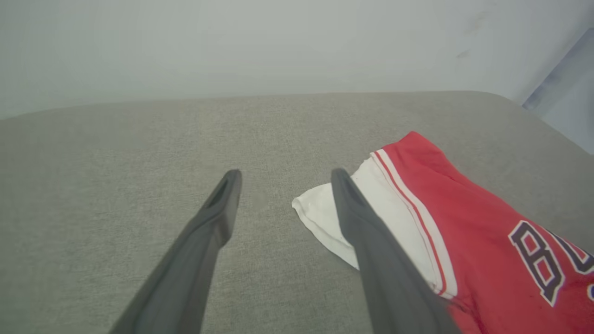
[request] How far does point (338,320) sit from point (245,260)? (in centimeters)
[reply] About 9.2 centimeters, straight-line.
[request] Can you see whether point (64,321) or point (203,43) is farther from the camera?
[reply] Point (203,43) is further away.
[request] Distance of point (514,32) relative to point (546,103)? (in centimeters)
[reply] approx 42.6 centimeters
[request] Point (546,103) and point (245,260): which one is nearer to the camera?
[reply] It looks like point (245,260) is nearer.
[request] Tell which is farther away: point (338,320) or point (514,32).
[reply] Point (514,32), I'd say.
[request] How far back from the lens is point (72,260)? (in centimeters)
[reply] It's roughly 18.9 centimeters from the lens.
